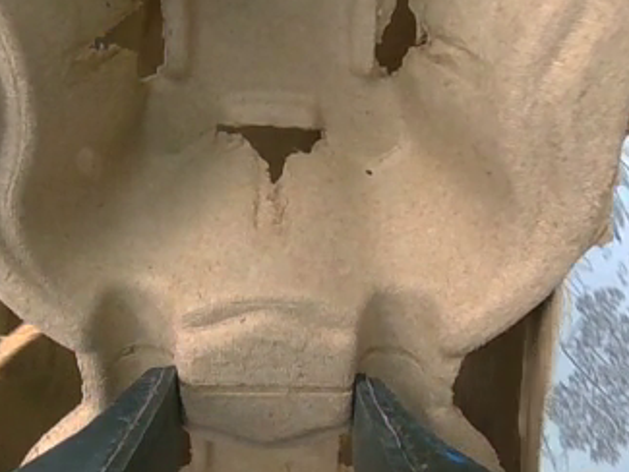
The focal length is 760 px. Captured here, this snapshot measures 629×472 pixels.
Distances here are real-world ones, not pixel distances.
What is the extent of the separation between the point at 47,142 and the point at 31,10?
0.02 m

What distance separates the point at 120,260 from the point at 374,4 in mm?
63

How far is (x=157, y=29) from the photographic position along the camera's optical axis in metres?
0.14

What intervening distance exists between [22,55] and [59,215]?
0.03m

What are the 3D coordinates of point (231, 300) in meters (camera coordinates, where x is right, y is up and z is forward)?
(-0.014, -0.011, 0.129)

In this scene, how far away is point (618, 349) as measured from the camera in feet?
1.25

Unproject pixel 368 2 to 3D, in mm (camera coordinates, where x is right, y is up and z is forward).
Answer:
(9, 41, 137)

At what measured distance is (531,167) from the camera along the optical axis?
0.12 m

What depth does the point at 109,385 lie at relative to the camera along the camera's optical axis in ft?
0.45

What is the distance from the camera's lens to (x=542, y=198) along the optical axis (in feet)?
0.39

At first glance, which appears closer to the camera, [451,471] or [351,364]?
[451,471]

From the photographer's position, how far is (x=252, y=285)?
0.13m

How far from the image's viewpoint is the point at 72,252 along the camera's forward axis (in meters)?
0.13

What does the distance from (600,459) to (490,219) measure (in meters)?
0.29

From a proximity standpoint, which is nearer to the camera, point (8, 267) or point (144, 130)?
point (8, 267)

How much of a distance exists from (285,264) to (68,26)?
5.2 centimetres

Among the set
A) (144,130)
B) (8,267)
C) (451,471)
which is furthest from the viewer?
(144,130)

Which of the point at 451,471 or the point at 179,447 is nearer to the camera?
the point at 451,471

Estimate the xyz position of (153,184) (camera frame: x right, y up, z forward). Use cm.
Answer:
(-3.0, 0.9, 14.0)

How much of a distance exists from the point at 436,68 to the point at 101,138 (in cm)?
5.8

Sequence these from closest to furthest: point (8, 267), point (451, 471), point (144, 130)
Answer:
point (451, 471) < point (8, 267) < point (144, 130)

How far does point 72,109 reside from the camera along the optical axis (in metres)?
0.12

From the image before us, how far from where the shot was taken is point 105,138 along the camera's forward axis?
0.434 ft
